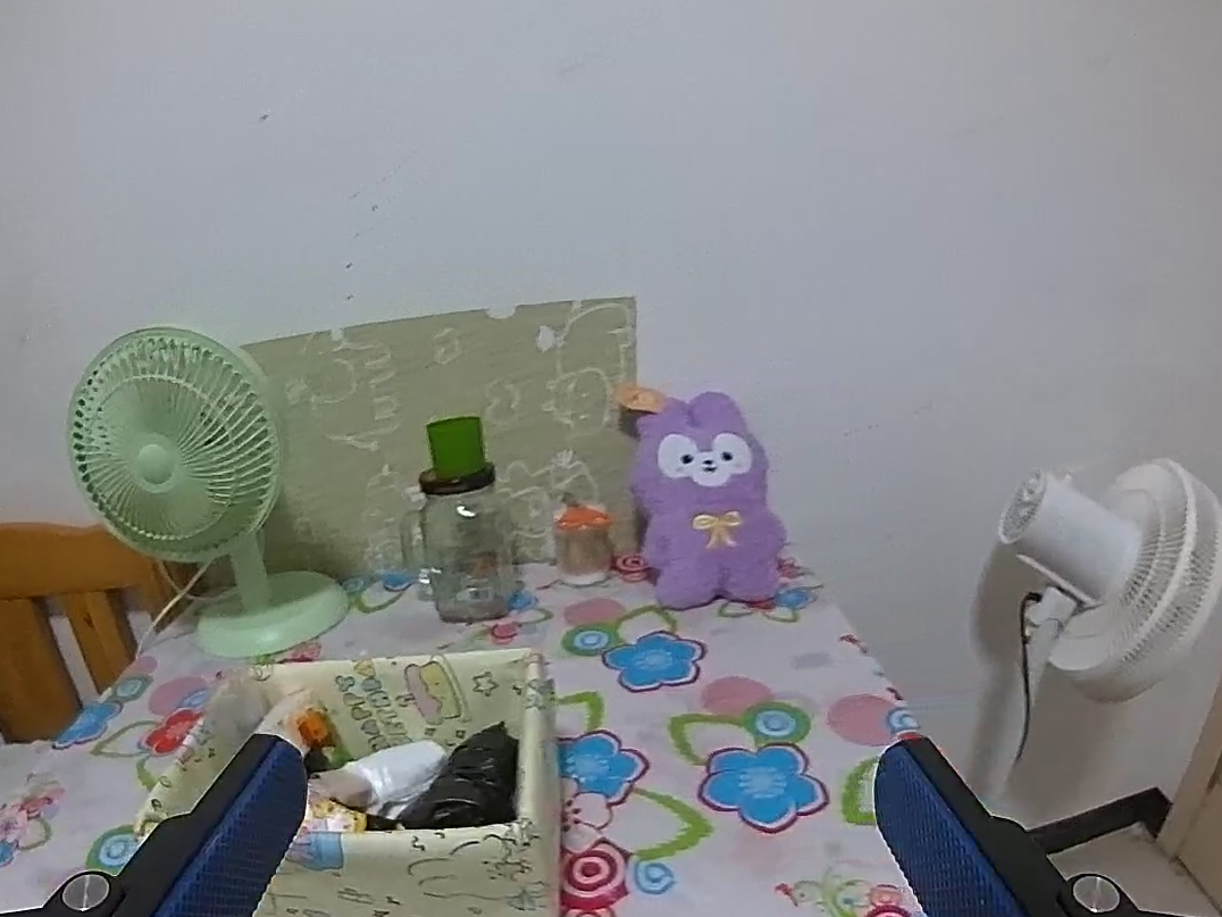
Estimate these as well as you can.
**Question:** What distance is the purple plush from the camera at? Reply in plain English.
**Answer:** Roughly 63.1 centimeters from the viewpoint.

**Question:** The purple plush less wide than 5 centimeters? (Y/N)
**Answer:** N

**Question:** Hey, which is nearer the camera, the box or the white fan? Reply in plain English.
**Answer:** The closer one is the box.

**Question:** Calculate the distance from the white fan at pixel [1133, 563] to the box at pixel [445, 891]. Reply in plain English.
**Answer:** That's roughly 73.1 centimeters.

